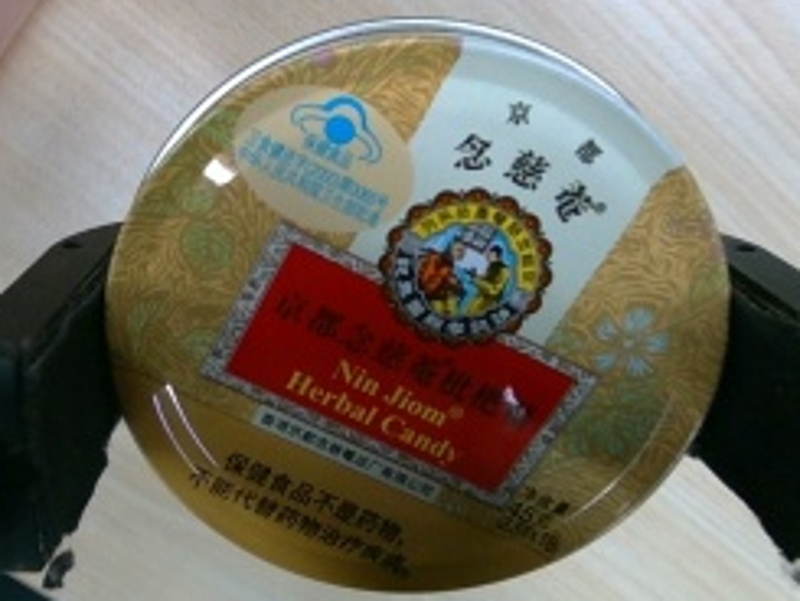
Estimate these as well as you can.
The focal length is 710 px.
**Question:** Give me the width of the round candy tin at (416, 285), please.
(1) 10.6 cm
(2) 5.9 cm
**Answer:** 2

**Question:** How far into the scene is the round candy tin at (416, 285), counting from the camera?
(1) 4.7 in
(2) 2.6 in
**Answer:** 2

